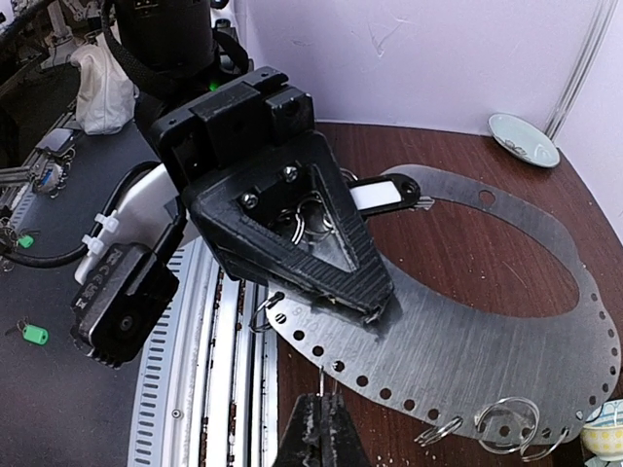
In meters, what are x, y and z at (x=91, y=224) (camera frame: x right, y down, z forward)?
(-0.359, -0.010, 0.445)

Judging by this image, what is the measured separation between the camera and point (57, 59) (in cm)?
81.3

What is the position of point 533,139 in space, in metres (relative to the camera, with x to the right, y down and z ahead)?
(0.534, -0.223, 0.667)

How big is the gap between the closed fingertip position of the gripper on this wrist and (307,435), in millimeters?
25

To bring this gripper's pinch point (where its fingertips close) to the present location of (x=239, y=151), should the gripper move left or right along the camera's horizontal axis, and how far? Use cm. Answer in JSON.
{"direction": "left", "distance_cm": 3.4}

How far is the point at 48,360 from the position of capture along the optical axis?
304mm

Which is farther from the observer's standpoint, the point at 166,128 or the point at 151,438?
the point at 151,438

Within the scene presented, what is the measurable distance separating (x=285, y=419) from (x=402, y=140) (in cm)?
53.1

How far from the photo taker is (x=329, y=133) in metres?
0.62

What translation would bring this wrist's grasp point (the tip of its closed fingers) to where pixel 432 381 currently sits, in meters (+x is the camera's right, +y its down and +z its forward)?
(0.039, -0.002, 0.011)

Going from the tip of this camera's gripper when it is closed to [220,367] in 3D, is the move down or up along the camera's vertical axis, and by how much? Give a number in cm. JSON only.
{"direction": "down", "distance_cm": 9.7}

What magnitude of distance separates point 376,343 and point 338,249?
4.1 centimetres

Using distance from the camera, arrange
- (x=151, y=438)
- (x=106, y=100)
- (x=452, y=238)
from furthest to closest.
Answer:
1. (x=106, y=100)
2. (x=452, y=238)
3. (x=151, y=438)

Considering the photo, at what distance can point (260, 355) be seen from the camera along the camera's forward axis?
350 millimetres

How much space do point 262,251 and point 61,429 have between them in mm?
380

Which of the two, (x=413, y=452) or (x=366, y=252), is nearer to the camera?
(x=366, y=252)

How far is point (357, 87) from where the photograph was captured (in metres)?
0.66

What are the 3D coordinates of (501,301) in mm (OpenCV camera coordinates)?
(260, 98, 405)

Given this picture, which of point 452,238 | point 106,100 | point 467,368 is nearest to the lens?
point 467,368

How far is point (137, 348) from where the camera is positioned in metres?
0.13

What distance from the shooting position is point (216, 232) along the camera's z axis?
127 mm

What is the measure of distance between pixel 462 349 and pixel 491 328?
0.01 meters

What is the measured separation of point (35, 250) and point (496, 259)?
73.4cm

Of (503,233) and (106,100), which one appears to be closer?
(503,233)

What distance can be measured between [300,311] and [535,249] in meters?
0.51

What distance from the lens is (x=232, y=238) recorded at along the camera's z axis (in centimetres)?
12.4

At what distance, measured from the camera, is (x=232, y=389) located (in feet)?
1.06
